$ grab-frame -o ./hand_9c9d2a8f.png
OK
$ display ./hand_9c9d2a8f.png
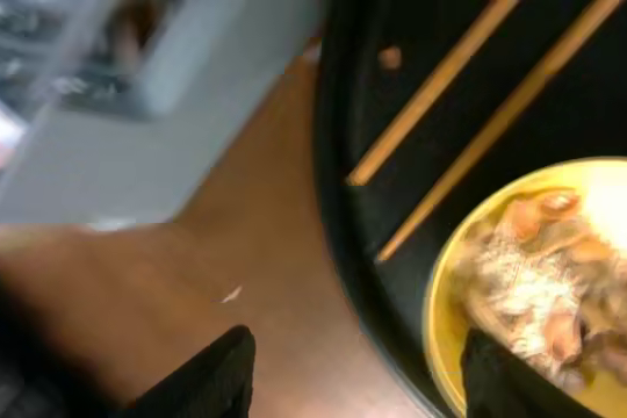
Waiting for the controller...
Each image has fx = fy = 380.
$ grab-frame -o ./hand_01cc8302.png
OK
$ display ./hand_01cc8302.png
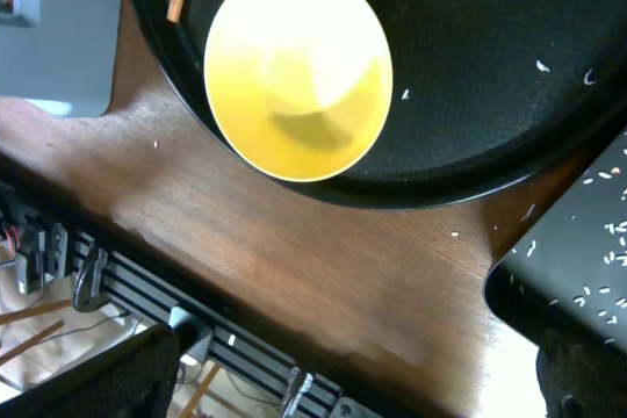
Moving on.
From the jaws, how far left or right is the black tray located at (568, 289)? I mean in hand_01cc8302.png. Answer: 14.6 centimeters right
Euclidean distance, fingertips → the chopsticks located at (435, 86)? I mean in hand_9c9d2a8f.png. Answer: about 13.0 centimeters
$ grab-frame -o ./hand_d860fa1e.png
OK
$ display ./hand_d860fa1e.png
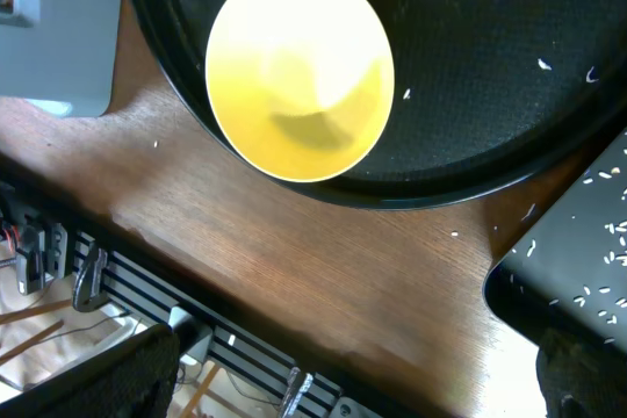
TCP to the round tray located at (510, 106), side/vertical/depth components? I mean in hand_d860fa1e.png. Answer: 9.5 centimeters right, 3.2 centimeters up, 16.8 centimeters forward
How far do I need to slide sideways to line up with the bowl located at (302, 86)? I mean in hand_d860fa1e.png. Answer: 3.8 centimeters left
